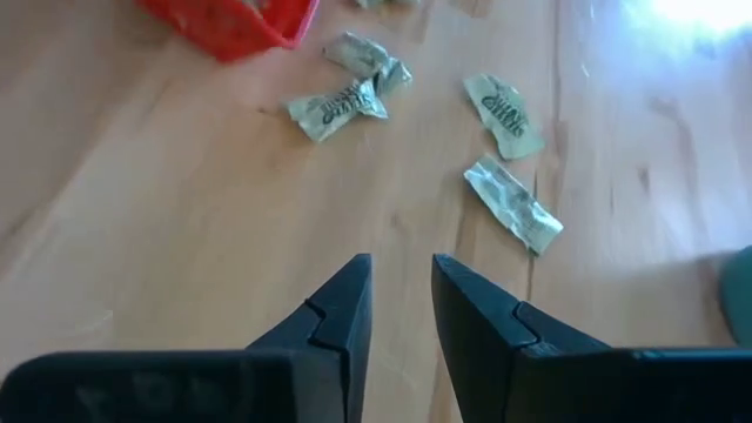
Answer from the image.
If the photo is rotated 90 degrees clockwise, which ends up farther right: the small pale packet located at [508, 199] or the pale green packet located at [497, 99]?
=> The pale green packet.
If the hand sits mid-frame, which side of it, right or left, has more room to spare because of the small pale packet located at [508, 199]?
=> Left.
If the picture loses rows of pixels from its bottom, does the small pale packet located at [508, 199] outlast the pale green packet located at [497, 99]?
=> No.
